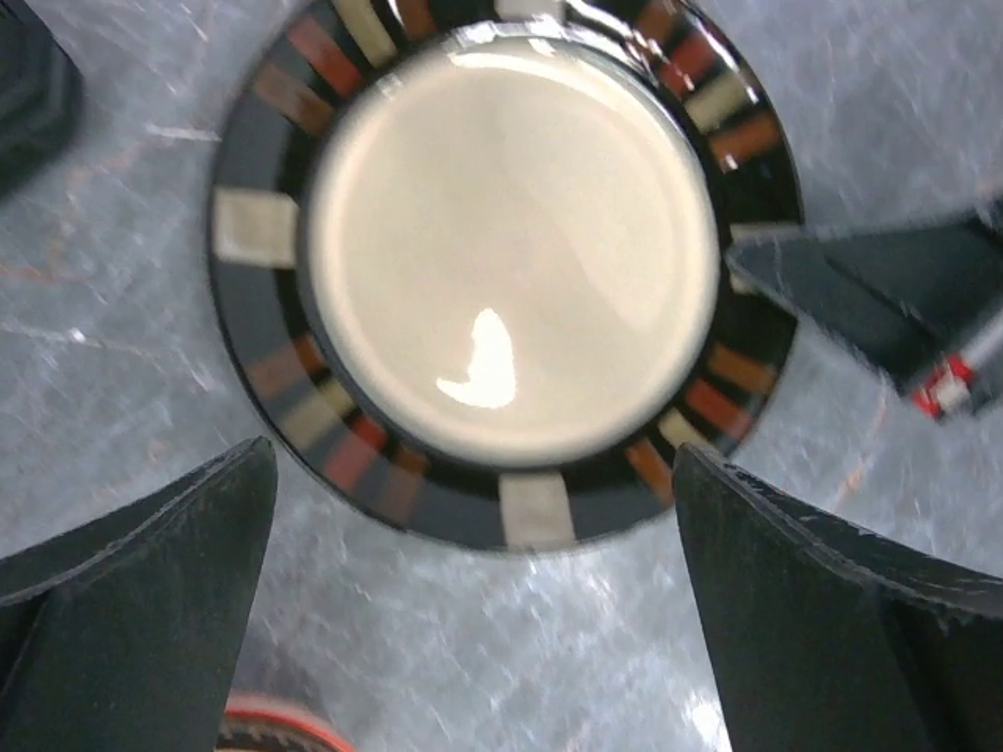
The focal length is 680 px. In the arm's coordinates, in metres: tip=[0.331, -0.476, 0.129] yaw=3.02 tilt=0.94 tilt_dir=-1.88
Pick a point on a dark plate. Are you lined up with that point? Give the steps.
Dark plate: at (427, 492)
Spot straight below the gripper: (411, 437)
Offset right in the image ≈ 0.004 m
Offset up in the image ≈ -0.020 m
Image right, in the arm's axes = (cos(yaw), sin(yaw)) = (cos(3.02), sin(3.02)) = (-0.993, 0.121)
Image up, in the arm's axes = (-sin(yaw), cos(yaw)) = (-0.121, -0.993)
Move = offset right × image right + offset up × image up = 0.004 × (-0.993, 0.121) + (-0.020) × (-0.121, -0.993) = (-0.002, 0.020) m
Target = tip + move = (0.331, -0.476) + (-0.002, 0.020) = (0.329, -0.456) m
Distance to move = √((-0.002)² + 0.020²) = 0.02010 m
Lined up (within 0.02 m)? 0.02010 ≥ 0.02, so no
